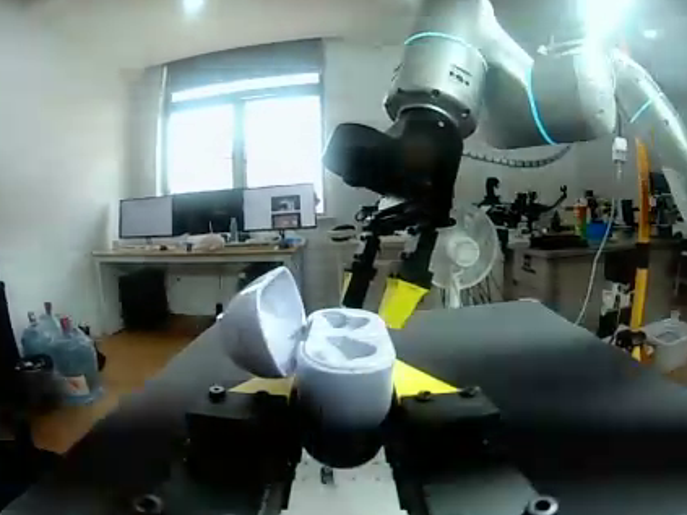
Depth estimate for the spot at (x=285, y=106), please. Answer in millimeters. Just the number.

2795

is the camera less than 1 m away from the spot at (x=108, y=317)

No

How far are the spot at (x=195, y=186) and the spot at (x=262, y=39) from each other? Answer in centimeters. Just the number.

146.9

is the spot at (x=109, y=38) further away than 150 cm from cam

Yes

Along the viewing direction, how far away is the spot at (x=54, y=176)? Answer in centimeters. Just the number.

177.9

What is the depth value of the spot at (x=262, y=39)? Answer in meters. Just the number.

2.489

